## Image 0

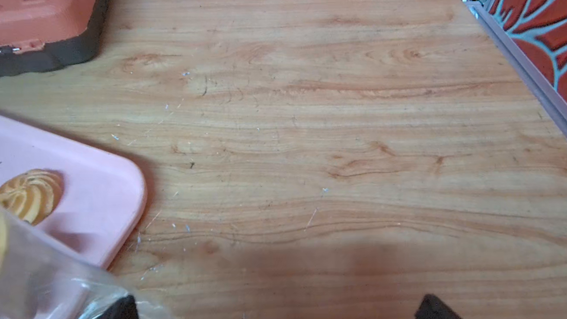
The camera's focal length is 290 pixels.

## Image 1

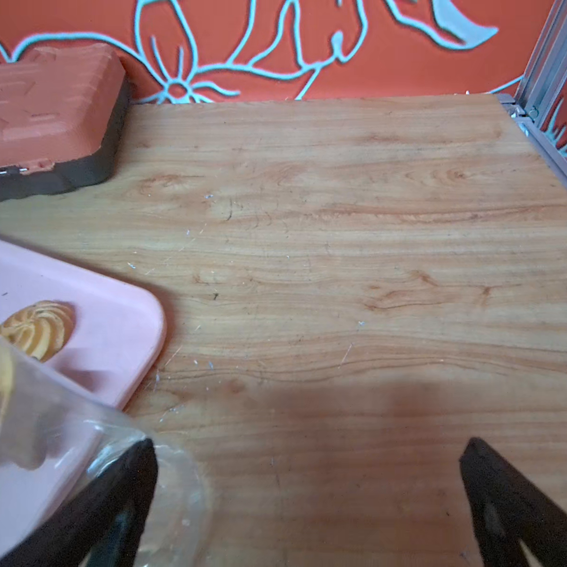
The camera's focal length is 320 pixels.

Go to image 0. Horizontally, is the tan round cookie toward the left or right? left
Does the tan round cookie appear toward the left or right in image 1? left
